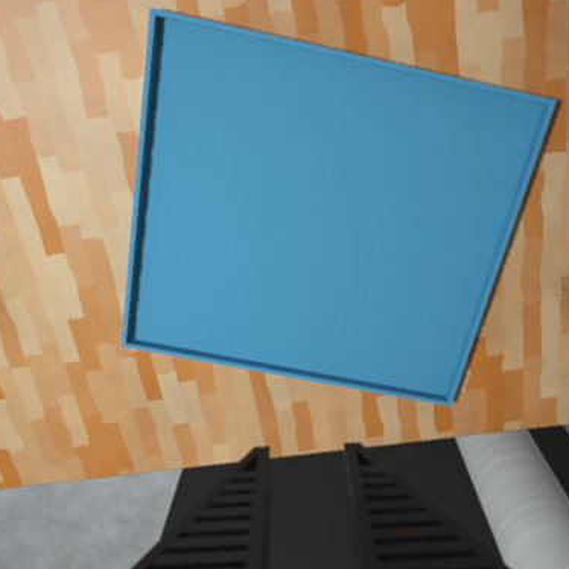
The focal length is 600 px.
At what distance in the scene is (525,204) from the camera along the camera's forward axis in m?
0.403

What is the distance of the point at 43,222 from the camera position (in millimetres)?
421

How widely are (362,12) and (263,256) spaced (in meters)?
0.161

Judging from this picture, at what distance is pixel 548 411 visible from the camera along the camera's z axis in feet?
1.486

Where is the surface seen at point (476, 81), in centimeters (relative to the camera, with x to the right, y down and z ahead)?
(11.9, -12.5, 38.0)

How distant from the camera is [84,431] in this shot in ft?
1.555

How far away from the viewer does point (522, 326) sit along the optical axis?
43.1cm

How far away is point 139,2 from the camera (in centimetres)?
37.5

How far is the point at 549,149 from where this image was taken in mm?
391

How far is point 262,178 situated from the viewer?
1.318 ft

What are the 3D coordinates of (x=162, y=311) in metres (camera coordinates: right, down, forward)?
(-0.087, 0.020, 0.435)

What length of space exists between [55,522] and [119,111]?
44.97 inches
